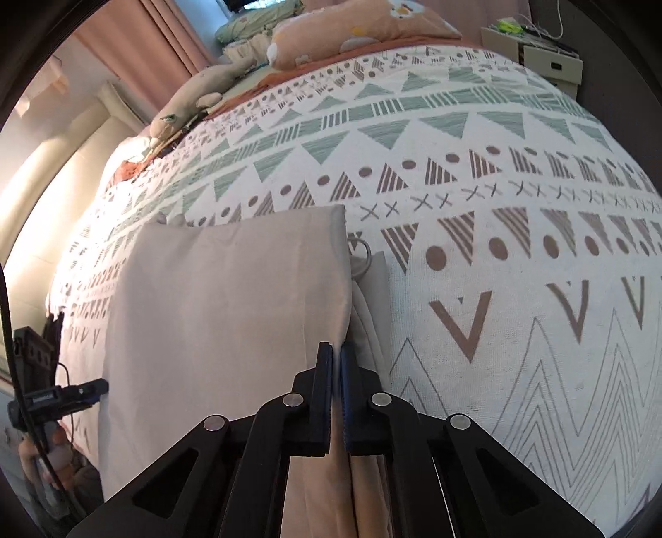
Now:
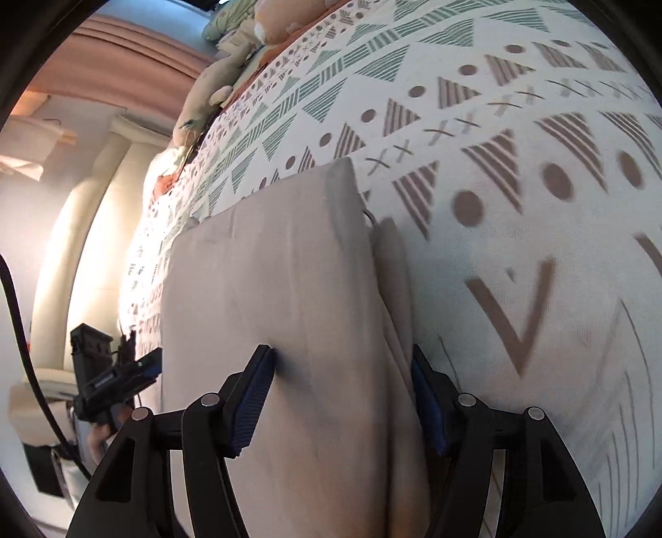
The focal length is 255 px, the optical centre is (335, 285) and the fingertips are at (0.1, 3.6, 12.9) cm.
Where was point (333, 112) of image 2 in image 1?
[332, 158]
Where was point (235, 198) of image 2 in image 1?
[217, 207]
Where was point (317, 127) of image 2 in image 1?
[316, 167]
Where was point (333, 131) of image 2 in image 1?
[331, 175]
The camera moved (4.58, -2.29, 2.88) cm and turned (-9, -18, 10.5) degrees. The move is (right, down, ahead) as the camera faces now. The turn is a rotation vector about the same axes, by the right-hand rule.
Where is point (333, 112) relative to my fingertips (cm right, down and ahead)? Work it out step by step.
In image 1: (332, 158)
Lens distortion: noticeable, but triangulation still works here
Without the rotation = (332, 158) rotated by (9, 18, -10.5) degrees = (387, 93)
Parallax in x = 387 − 333 = 54 px
Pixels from centre = 387 − 335 = 52 px
Depth = (focal length × move right − pixels from centre × move ahead) / parallax = (255 × 4.58 − 52 × 2.88) / 54 = (1167.9 − 149.76) / 54 = 1018.14 / 54 = 18.9 cm
Right of the camera ≈ -0.2 cm
Down from the camera ≈ -15.4 cm
Offset = (right, down, depth) − fingertips = (-0.2, -15.4, 18.9) − (0.1, 3.6, 12.9) = (-0.3, -19.0, 6.0) cm
Is that point where the fingertips would close? no
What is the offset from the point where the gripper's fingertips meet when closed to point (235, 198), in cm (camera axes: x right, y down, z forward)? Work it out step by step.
In image 1: (217, 207)
Lens distortion: too large to triangulate
Depth by eye ≈ 28.0 cm
Right of the camera ≈ -12.1 cm
Down from the camera ≈ -10.5 cm
Offset = (right, down, depth) − fingertips = (-12.1, -10.5, 28.0) − (0.1, 3.6, 12.9) = (-12.2, -14.1, 15.1) cm
Is that point where the fingertips would close? no
